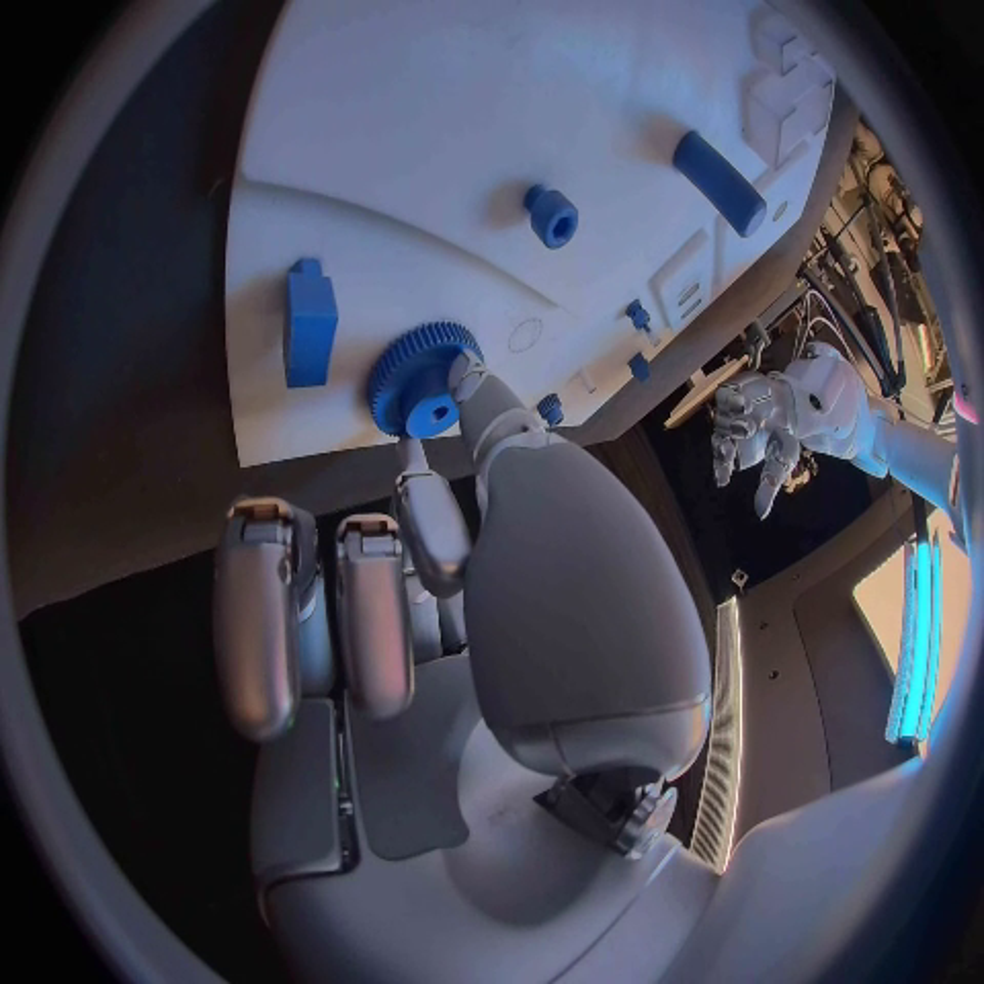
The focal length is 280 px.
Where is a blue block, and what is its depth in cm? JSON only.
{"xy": [310, 322], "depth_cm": 5.5}
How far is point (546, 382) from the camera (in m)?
0.214
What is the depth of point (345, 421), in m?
0.133
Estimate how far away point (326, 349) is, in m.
0.064
